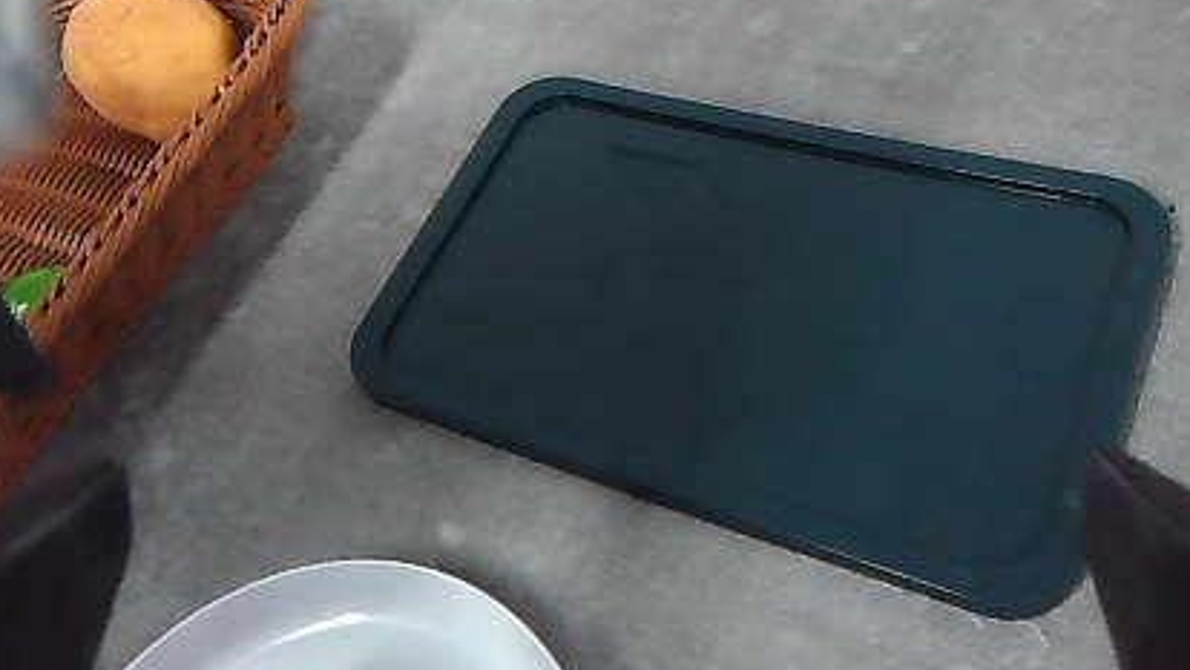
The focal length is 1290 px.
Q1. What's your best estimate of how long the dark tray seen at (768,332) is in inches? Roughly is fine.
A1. Looks like 11 inches.

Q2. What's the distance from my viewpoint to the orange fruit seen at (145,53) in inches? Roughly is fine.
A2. Around 21 inches.

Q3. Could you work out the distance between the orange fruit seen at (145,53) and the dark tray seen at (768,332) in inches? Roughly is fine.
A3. About 11 inches apart.

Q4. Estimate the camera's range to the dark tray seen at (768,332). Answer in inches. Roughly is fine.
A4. The camera is 18 inches from the dark tray seen at (768,332).

